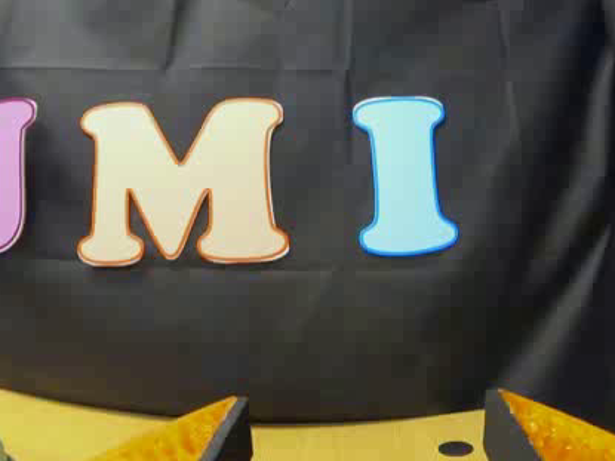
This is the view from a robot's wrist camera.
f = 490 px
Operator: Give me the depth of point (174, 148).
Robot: approx. 0.790 meters
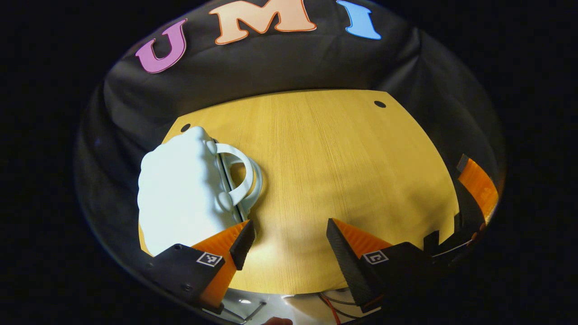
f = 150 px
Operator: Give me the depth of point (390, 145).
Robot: approx. 0.322 meters
